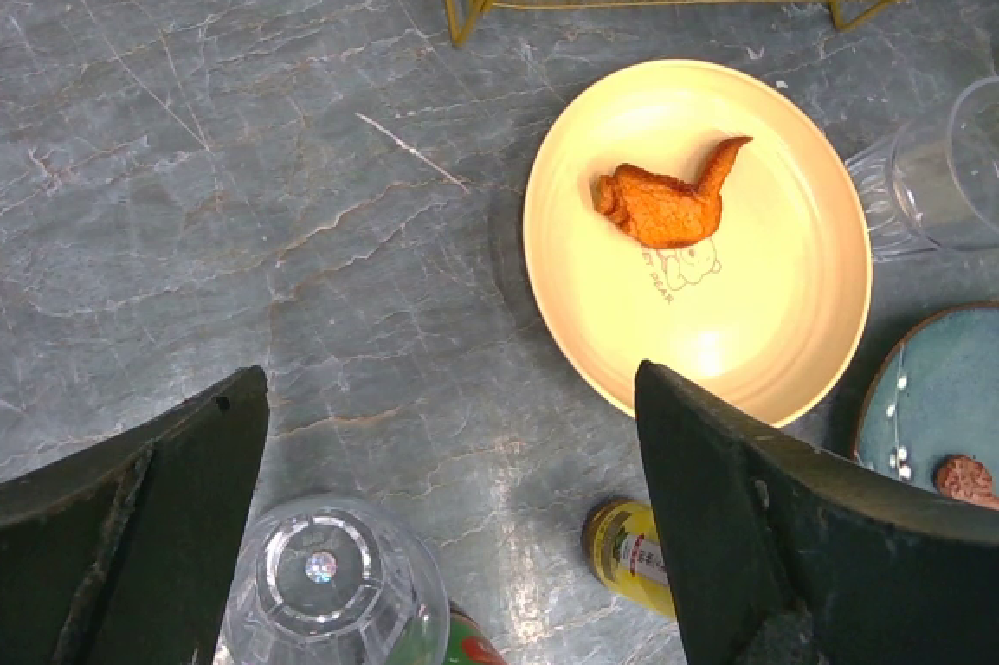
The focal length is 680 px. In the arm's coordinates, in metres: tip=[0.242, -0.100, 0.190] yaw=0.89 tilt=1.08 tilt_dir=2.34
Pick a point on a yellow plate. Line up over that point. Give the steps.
Yellow plate: pixel (754, 312)
Spot straight below the gripper: (370, 413)
Error right in the image ≈ 0.208 m
Error up in the image ≈ 0.054 m
Image right, in the arm's axes = (cos(yaw), sin(yaw)) = (cos(0.89), sin(0.89)) = (0.629, 0.777)
Image up, in the arm's axes = (-sin(yaw), cos(yaw)) = (-0.777, 0.629)
Move = error right × image right + error up × image up = 0.208 × (0.629, 0.777) + 0.054 × (-0.777, 0.629) = (0.089, 0.196) m
New position = tip + move = (0.242, -0.100) + (0.089, 0.196) = (0.331, 0.096) m
Distance to move = √(0.089² + 0.196²) = 0.215 m
Lined up before moving (within 0.02 m)? 0.215 ≥ 0.02, so no
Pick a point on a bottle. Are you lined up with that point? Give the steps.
Bottle: pixel (624, 551)
Spot straight below the gripper: (370, 413)
Error right in the image ≈ 0.107 m
Error up in the image ≈ -0.060 m
Image right, in the arm's axes = (cos(yaw), sin(yaw)) = (cos(0.89), sin(0.89)) = (0.629, 0.777)
Image up, in the arm's axes = (-sin(yaw), cos(yaw)) = (-0.777, 0.629)
Move = error right × image right + error up × image up = 0.107 × (0.629, 0.777) + (-0.060) × (-0.777, 0.629) = (0.114, 0.045) m
New position = tip + move = (0.242, -0.100) + (0.114, 0.045) = (0.356, -0.055) m
Distance to move = √(0.114² + 0.045²) = 0.123 m
Lined up (within 0.02 m)? 0.123 ≥ 0.02, so no
